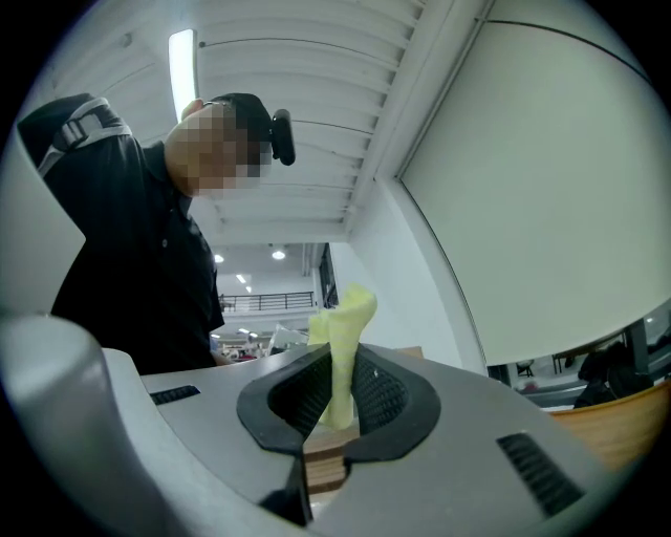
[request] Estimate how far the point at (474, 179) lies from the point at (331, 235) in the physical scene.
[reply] Straight line: 1.89 meters.
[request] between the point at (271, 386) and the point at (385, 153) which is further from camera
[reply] The point at (385, 153) is farther.
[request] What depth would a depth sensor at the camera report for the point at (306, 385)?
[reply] About 0.07 meters.
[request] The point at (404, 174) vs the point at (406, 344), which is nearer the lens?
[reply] The point at (406, 344).
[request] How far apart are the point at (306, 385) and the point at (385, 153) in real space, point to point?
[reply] 1.80 meters
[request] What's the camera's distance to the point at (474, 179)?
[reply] Depth: 0.76 meters.
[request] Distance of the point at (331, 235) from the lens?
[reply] The depth is 2.36 meters.
